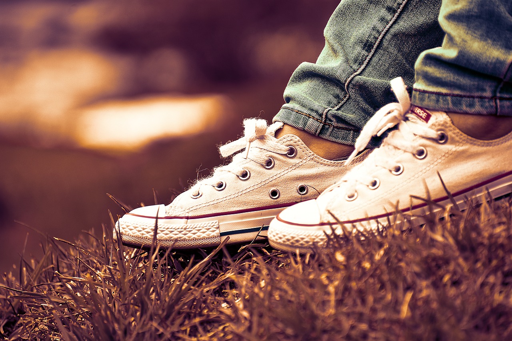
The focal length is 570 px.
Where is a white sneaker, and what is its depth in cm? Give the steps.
Position in the image: (237, 192)
Edge pixels: (124, 242), (363, 155)
Span in pixels = sqrt((363 - 124)^2 + (242 - 155)^2) = 254 px
Physical span: about 20.6 cm
Depth = focal length * physical span / span in pixels = 570 * 20.6 / 254 = 46.2 cm
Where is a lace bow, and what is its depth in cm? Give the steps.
Position in the image: (384, 118)
Edge pixels: (345, 165), (406, 87)
Span in pixels = sqrt((406 - 345)^2 + (165 - 87)^2) = 99 px
Physical span: about 7.4 cm
Depth = focal length * physical span / span in pixels = 570 * 7.4 / 99 = 42.6 cm
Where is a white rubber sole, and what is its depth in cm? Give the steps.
Position in the image: (196, 229)
Edge pixels: (113, 233), (293, 202)
Span in pixels = sqrt((293 - 113)^2 + (233 - 202)^2) = 183 px
Physical span: about 14.4 cm
Depth = focal length * physical span / span in pixels = 570 * 14.4 / 183 = 44.9 cm
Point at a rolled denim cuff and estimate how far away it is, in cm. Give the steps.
Position in the image: (319, 126)
Edge pixels: (277, 113), (378, 146)
Span in pixels = sqrt((378 - 277)^2 + (146 - 113)^2) = 106 px
Physical span: about 8.7 cm
Depth = focal length * physical span / span in pixels = 570 * 8.7 / 106 = 46.8 cm
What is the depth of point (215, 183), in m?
0.469
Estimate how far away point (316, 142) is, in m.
0.472
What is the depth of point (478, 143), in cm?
40.2
